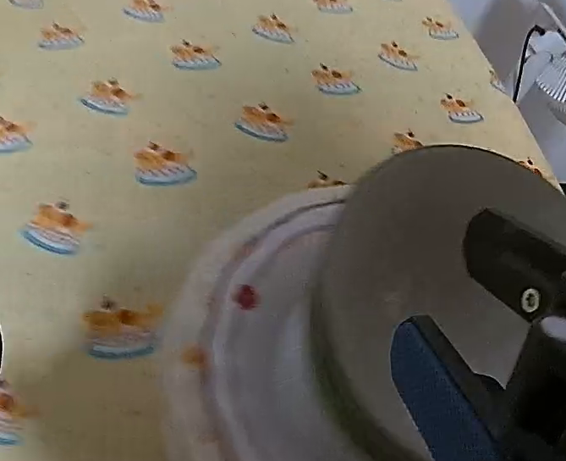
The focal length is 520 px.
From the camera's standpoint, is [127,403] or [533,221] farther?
[127,403]

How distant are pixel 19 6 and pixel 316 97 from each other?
0.280 m

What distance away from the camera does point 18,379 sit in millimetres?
237

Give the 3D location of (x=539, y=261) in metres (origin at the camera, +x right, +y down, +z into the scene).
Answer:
(0.058, 0.008, 0.107)

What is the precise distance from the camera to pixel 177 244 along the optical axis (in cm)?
30.0

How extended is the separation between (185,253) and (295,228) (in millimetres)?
73

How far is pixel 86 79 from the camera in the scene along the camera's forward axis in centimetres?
35.8

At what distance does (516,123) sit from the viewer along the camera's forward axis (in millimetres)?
430

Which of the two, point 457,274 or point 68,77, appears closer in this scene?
point 457,274

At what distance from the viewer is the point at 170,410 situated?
0.213 metres

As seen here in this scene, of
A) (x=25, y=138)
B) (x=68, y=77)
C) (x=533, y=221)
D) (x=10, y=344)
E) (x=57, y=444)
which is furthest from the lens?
(x=68, y=77)

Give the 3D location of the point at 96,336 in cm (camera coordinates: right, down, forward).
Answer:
(-9.6, 5.8, 26.0)

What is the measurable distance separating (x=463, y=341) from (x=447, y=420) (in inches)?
2.84

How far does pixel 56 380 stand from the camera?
9.52 inches

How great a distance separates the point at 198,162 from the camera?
336 mm

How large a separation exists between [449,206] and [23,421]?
8.64 inches

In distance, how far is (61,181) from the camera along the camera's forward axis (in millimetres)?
306

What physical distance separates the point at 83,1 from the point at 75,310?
0.979ft

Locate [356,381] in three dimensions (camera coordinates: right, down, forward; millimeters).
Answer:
(21, 42, 142)

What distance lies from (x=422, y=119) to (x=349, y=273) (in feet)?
0.916

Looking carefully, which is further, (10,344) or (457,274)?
(10,344)

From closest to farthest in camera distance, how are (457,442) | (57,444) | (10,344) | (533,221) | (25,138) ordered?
(457,442) < (533,221) < (57,444) < (10,344) < (25,138)

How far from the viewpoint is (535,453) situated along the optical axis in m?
0.068
